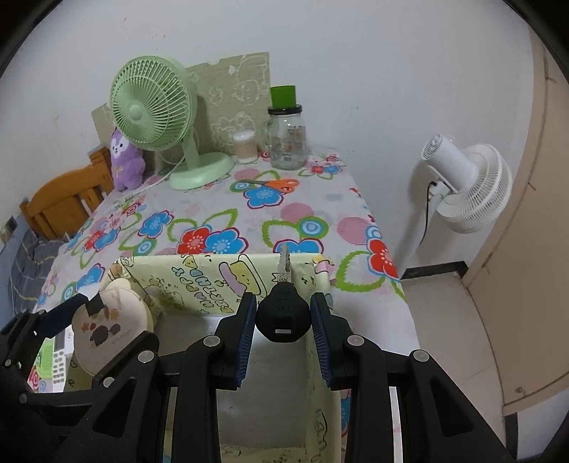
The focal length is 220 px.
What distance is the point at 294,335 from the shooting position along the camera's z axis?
109 mm

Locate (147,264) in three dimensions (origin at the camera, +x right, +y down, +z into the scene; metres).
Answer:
(-0.119, 0.017, 0.166)

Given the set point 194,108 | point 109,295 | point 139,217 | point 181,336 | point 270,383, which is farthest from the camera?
point 139,217

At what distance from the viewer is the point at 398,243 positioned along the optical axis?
84.4 cm

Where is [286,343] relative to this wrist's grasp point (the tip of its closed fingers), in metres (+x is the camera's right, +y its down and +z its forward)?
(0.003, 0.060, 0.068)

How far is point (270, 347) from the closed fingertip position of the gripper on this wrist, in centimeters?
9.3

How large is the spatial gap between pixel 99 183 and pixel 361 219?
894 mm

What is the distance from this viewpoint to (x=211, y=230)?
34.5cm

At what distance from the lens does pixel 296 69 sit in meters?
0.425

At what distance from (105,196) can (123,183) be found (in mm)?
266

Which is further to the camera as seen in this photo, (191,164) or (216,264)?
(191,164)

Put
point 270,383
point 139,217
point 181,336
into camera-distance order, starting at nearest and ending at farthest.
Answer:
point 270,383 → point 181,336 → point 139,217

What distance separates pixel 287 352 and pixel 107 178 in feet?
2.560

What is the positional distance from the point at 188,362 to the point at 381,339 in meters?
0.199

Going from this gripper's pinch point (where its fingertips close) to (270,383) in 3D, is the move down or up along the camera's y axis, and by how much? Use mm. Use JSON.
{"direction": "down", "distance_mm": 90}

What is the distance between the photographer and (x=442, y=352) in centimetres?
75.1

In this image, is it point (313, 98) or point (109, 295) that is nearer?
point (109, 295)

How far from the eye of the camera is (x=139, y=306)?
121 mm

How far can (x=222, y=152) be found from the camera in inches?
22.99

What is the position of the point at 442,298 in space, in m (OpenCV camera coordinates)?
(0.885, 0.304, 0.954)

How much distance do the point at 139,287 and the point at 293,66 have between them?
0.568 metres

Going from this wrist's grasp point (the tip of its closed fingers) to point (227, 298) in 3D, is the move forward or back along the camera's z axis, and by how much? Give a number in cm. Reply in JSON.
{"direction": "forward", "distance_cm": 5.9}

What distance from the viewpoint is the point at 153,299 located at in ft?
0.668

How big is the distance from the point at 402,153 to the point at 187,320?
70.4cm

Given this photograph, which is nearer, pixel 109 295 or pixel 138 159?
pixel 109 295

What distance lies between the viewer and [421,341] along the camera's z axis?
32.44 inches

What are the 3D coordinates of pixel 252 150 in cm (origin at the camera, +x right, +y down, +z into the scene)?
(-7.7, -23.5, 51.2)
